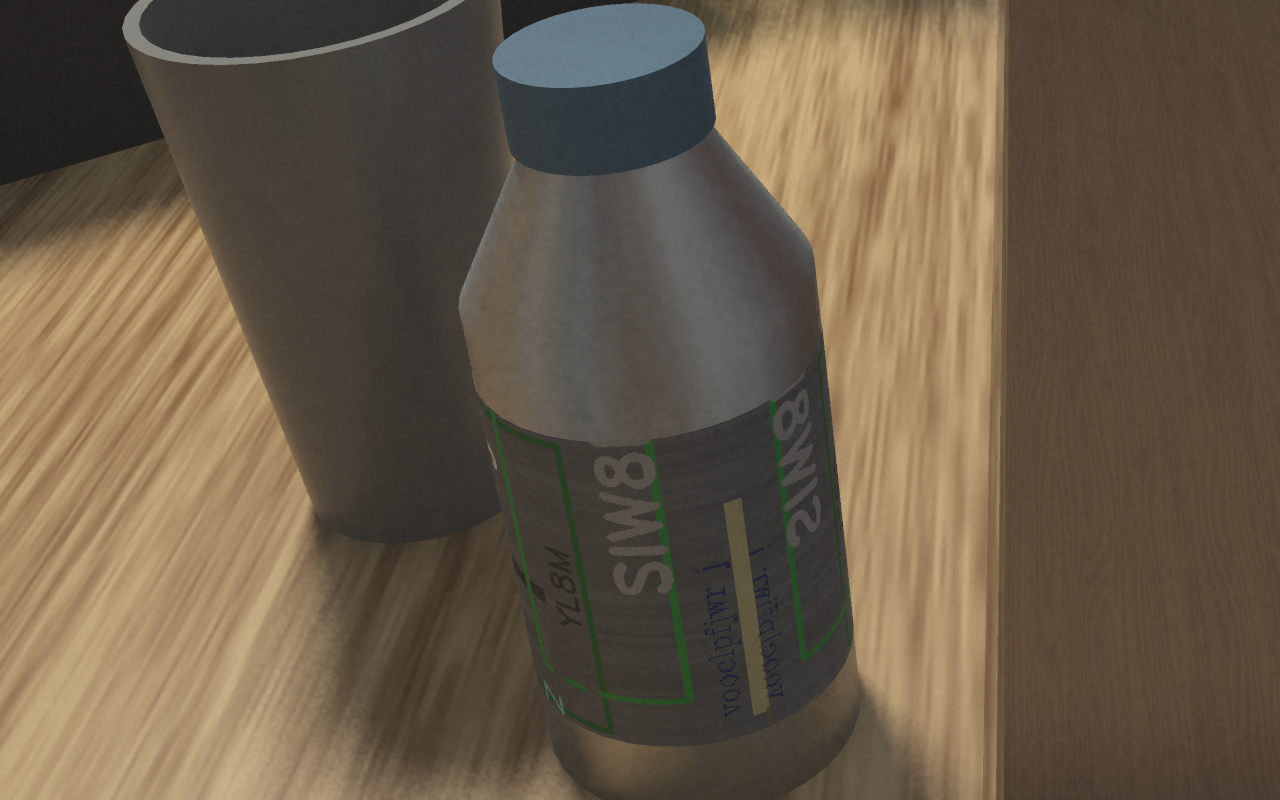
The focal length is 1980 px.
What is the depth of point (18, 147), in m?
0.58
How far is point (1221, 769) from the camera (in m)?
1.58
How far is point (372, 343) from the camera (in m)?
0.36
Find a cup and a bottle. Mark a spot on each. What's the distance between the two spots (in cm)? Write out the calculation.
Cup: at (346, 229), depth ≈ 35.0 cm
Bottle: at (659, 423), depth ≈ 27.8 cm
Gap across the image ≈ 6.4 cm
Depth gap = 35.0 − 27.8 = 7.2 cm
Total distance = √(gap across the image² + depth gap²) = √(6.4² + 7.2²) = 9.6 cm
